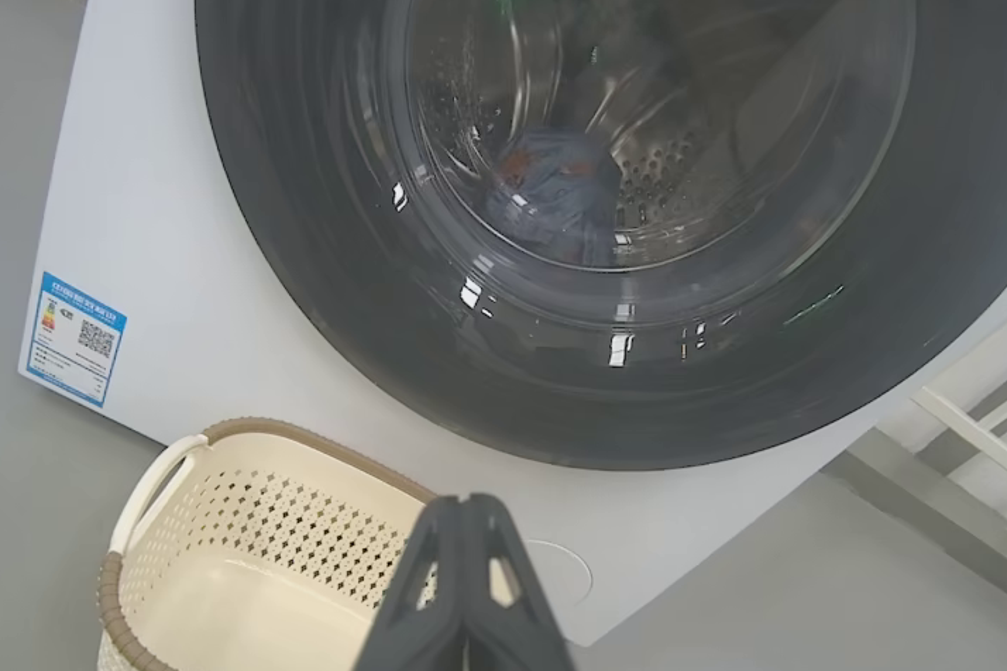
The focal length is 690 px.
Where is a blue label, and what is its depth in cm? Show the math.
Pixel: (74, 337)
Edges: (32, 329), (116, 353)
Apparent span = sqrt((116 - 32)^2 + (353 - 329)^2) = 87 px
Physical span: about 7.1 cm
Distance = focal length * physical span / apparent span = 690 * 7.1 / 87 = 56.3 cm
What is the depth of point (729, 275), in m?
0.451
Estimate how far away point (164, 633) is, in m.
0.498
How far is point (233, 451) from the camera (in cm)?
51.0
